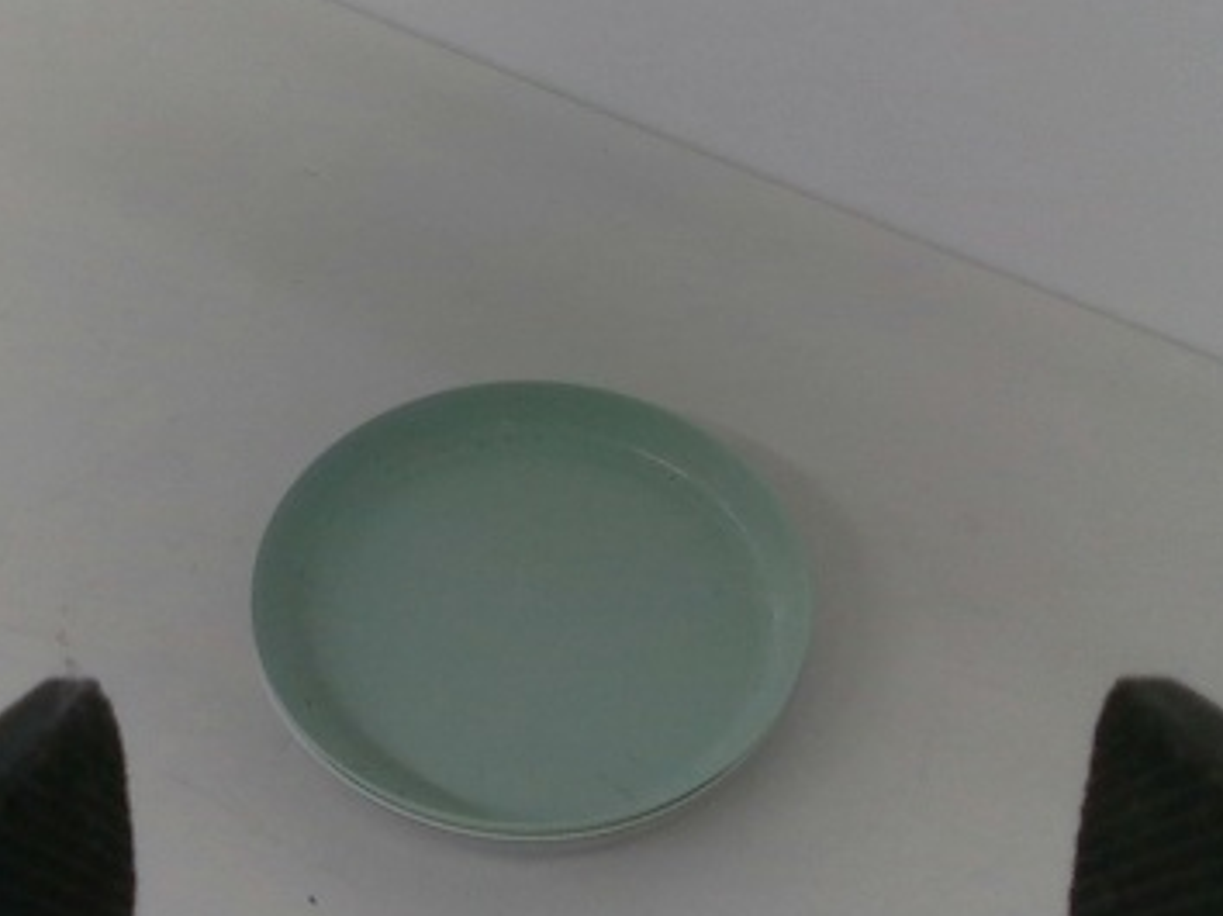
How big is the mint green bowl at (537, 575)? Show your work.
Real span ≈ 18.9 cm
Edge pixels: (253, 611), (810, 611)
Span in pixels = 810 - 253 = 557 px
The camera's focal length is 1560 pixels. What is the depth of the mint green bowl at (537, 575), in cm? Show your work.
Distance = focal length × real span / span in pixels = 1560 × 18.9 / 557 = 52.9 cm
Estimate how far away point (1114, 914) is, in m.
0.11
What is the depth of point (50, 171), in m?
0.69
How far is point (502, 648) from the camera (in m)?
0.53
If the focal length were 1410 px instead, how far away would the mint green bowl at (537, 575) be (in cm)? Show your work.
Distance = focal length × real span / span in pixels = 1410 × 18.9 / 557 = 47.8 cm
